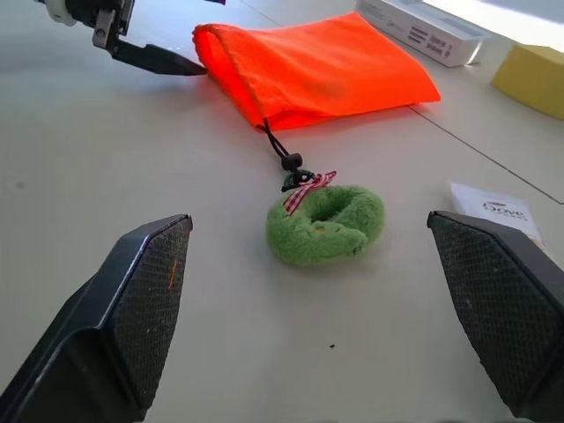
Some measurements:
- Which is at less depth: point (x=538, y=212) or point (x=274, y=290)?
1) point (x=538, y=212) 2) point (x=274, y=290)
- 2) point (x=274, y=290)
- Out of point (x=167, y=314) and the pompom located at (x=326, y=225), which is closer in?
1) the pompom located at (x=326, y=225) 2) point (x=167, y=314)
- 2) point (x=167, y=314)
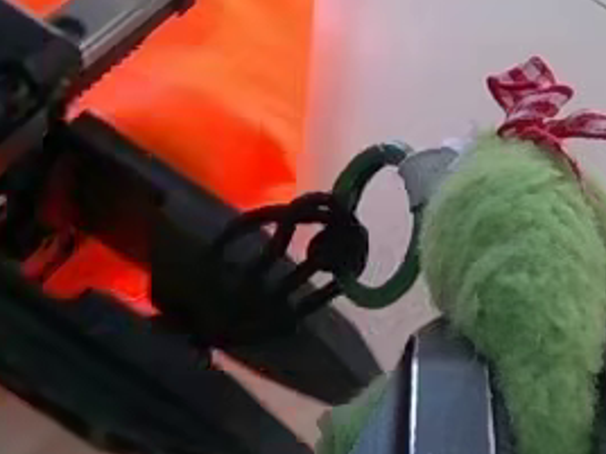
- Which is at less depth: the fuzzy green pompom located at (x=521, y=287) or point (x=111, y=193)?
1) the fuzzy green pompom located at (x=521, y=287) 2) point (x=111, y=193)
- 1) the fuzzy green pompom located at (x=521, y=287)
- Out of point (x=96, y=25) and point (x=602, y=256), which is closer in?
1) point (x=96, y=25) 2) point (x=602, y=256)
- 2) point (x=602, y=256)
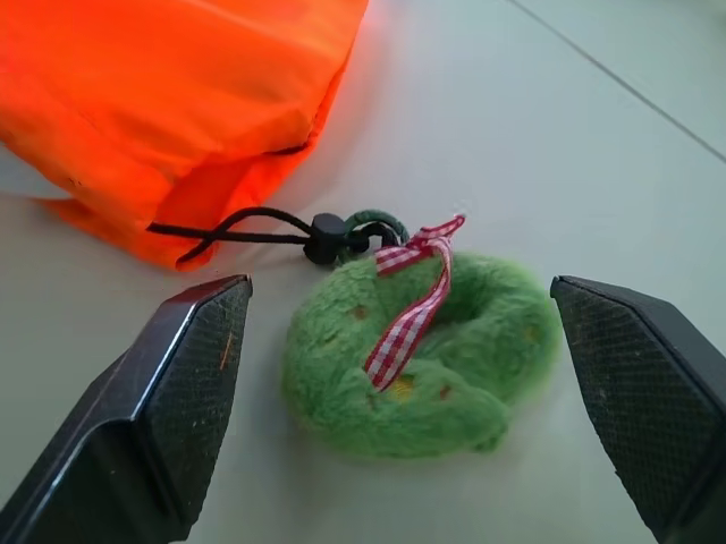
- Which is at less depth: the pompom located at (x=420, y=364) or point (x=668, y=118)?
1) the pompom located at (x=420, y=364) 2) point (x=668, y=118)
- 1) the pompom located at (x=420, y=364)
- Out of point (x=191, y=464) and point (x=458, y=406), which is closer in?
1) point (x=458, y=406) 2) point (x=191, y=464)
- 2) point (x=191, y=464)
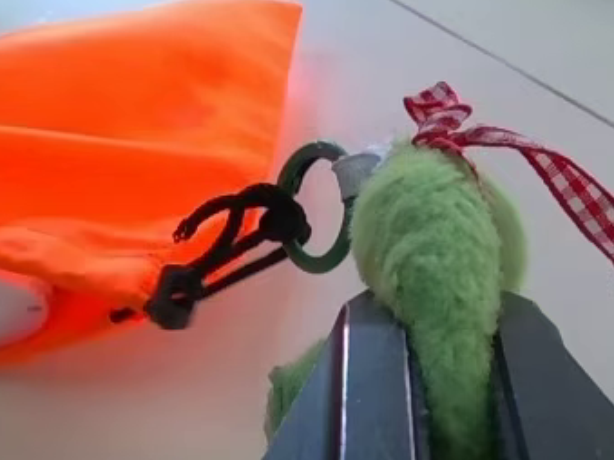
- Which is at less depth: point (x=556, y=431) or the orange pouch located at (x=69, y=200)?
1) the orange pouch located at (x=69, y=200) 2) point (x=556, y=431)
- 2) point (x=556, y=431)
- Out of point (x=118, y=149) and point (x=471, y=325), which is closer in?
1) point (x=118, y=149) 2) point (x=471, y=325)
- 2) point (x=471, y=325)
